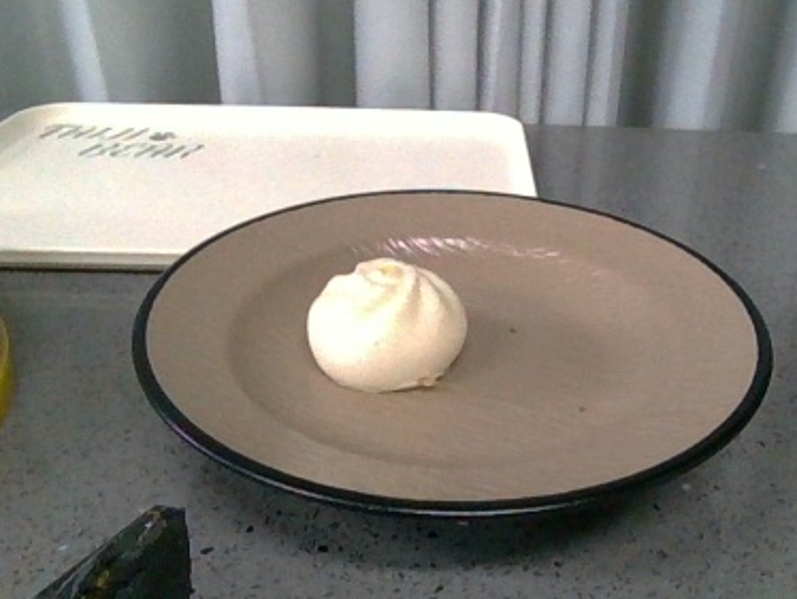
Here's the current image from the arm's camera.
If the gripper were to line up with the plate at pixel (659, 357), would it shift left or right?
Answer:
right
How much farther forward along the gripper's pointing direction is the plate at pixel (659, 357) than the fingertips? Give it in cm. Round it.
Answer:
19 cm
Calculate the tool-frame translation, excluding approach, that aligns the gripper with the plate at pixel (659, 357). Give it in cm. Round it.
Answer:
7 cm to the right and 9 cm down
